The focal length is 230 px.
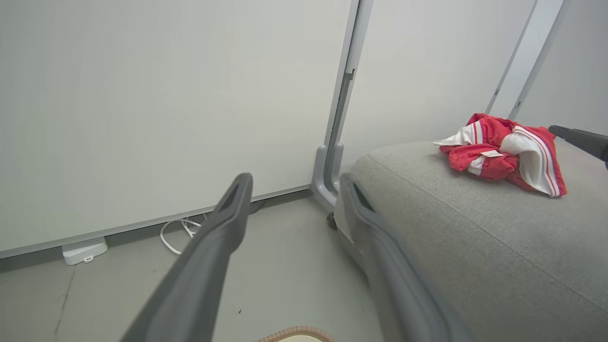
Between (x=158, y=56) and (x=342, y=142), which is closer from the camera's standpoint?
(x=158, y=56)

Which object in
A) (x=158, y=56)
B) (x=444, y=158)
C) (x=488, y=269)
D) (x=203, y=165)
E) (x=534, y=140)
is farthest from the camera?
(x=203, y=165)

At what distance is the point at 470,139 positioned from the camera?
1.556 ft

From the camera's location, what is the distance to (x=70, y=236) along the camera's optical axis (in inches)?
21.24

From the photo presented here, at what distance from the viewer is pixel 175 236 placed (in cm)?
68.5

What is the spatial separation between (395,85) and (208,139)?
26.94 inches

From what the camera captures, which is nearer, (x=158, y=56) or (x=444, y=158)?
(x=158, y=56)

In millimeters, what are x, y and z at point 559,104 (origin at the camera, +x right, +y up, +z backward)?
(1183, 271, -1012)

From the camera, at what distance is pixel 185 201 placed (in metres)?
0.658

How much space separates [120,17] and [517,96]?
1597mm

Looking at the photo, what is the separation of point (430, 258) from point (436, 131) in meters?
0.925

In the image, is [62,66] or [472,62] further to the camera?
[472,62]

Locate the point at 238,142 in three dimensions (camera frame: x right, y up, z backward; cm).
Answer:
(-18.4, 5.9, -65.8)

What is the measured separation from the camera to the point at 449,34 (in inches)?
33.91

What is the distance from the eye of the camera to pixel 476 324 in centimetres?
34.3

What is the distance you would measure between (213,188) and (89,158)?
294 millimetres

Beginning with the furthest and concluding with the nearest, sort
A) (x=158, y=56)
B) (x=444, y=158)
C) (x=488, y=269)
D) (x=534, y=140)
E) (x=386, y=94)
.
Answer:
(x=386, y=94) > (x=444, y=158) > (x=158, y=56) > (x=534, y=140) > (x=488, y=269)

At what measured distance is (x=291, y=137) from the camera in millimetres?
748

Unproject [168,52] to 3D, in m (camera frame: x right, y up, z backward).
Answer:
(-0.282, 0.232, -0.480)

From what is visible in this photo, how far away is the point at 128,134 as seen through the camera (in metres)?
0.510

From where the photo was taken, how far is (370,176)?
543 millimetres

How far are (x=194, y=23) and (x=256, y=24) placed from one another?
13.8 cm

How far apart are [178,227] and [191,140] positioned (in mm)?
307
